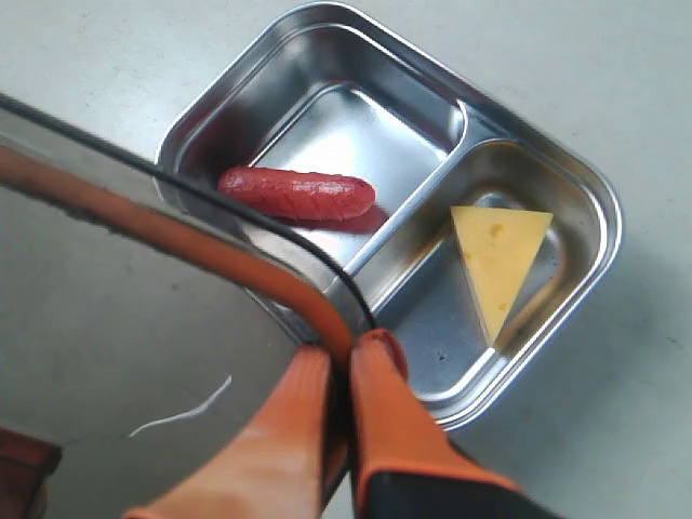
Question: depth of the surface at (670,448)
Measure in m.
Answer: around 0.260 metres

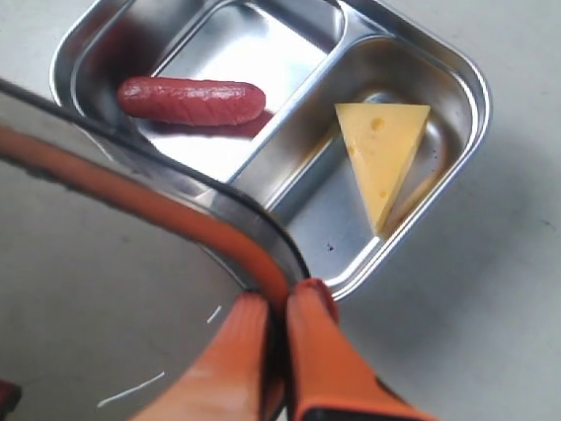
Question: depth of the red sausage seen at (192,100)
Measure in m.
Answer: around 0.296 metres

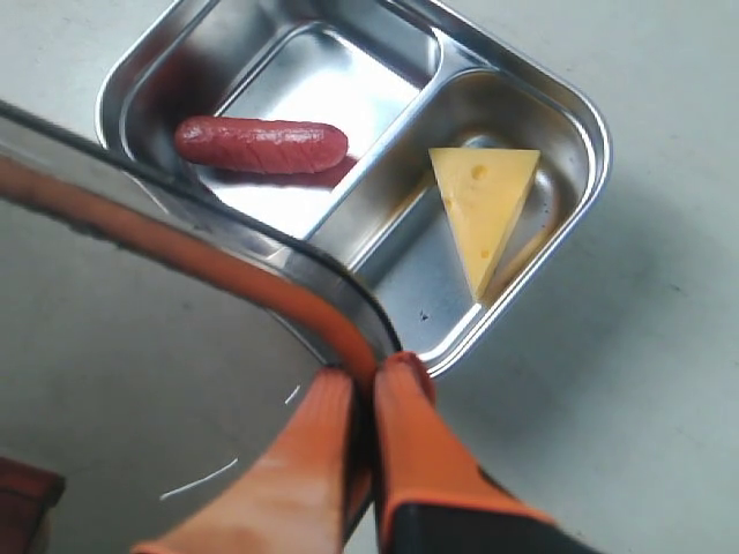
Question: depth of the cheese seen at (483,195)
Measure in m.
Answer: around 0.259 metres

